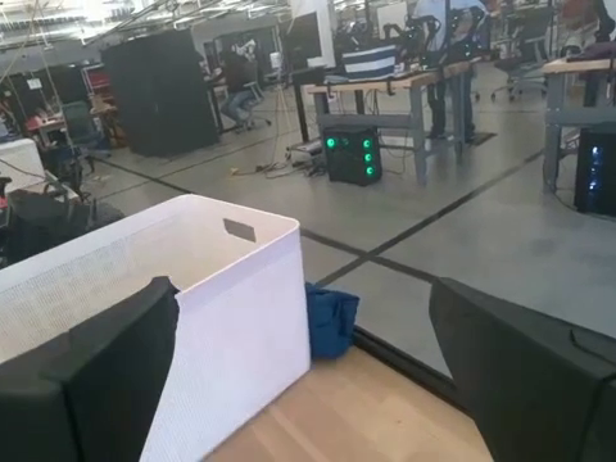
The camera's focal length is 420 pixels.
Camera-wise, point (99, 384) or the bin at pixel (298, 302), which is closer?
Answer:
Point (99, 384)
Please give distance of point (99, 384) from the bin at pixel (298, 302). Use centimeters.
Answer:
47.9 cm
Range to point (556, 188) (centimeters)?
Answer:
291.9 cm
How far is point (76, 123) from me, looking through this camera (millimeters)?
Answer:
5011 mm
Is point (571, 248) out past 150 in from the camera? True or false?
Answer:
False
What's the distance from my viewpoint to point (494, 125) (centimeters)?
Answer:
449.1 cm
